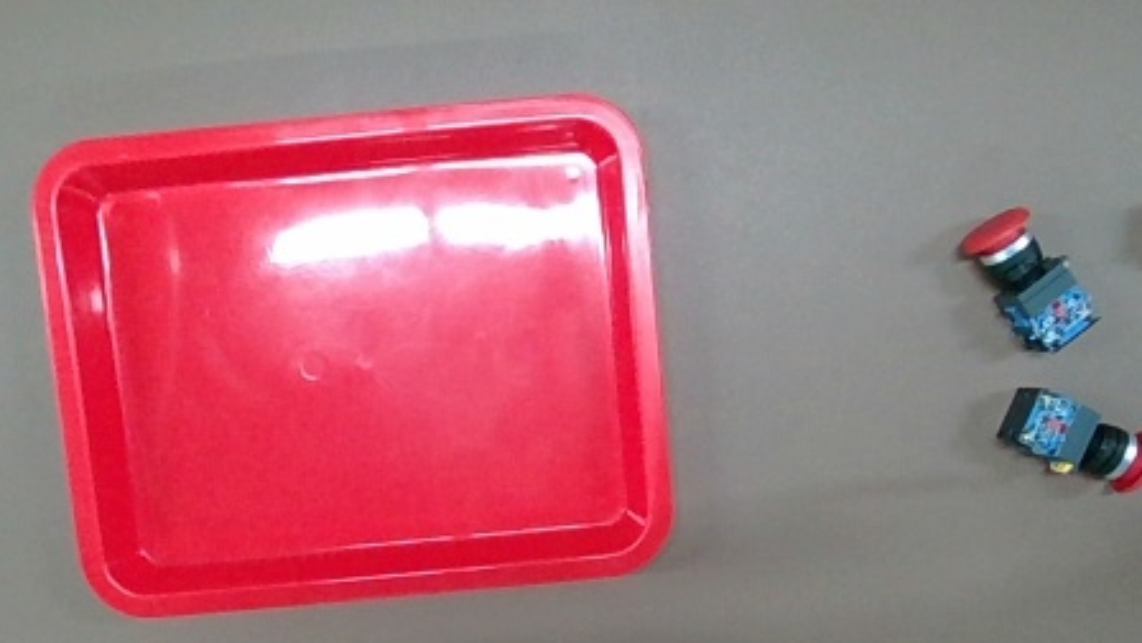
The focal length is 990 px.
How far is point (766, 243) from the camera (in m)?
0.566
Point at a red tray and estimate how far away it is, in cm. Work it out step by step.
Position in the image: (358, 345)
Edges: (57, 383), (656, 329)
Size in pixels = √((656 - 57)² + (383 - 329)²) = 601 px
True size ≈ 33.0 cm
Distance from the camera = focal length · true size / size in pixels = 990 · 33.0 / 601 = 54.4 cm
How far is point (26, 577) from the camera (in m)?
0.580
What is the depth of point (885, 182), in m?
0.564
